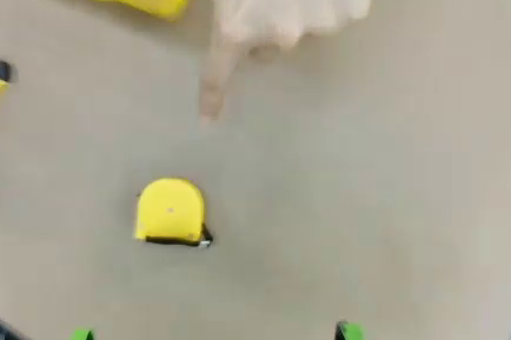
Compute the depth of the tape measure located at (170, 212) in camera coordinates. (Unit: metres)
Approx. 0.369 metres.
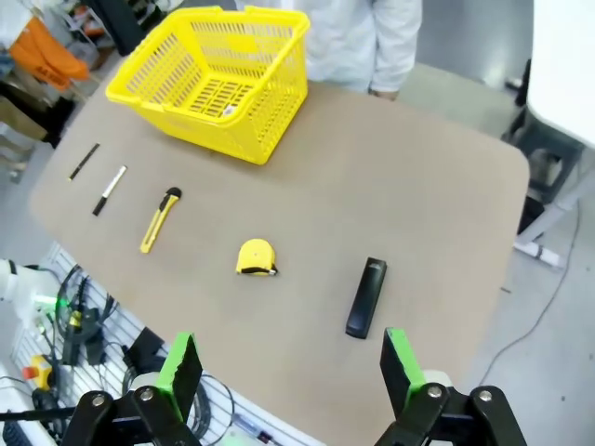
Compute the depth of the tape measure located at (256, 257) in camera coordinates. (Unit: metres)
Approx. 0.542 metres.
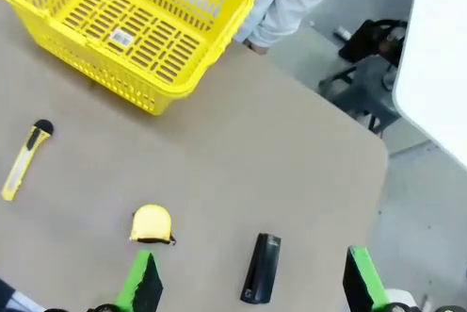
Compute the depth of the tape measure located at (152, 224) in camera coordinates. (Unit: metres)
Approx. 0.490 metres.
